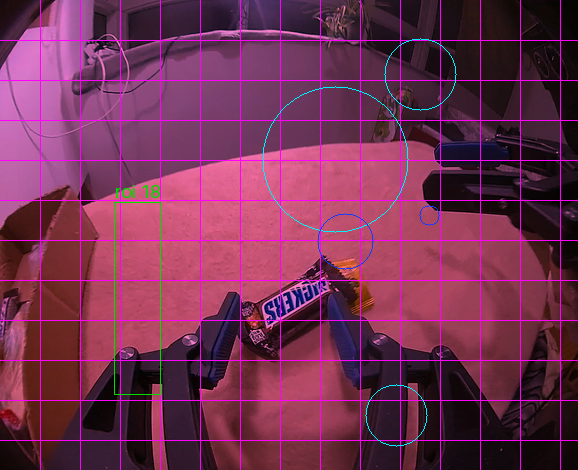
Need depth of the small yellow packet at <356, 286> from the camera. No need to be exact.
Depth: 15 cm.
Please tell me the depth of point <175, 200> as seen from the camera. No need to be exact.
I'd estimate 21 cm.
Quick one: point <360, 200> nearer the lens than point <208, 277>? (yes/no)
No
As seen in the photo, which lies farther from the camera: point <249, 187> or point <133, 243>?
Point <249, 187> is the more distant one.
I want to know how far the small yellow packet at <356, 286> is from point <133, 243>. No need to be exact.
The distance is about 19 cm.
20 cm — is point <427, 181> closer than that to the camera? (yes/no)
Yes
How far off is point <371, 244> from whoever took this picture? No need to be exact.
About 19 cm.
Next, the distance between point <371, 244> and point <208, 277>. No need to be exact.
Roughly 14 cm in a straight line.
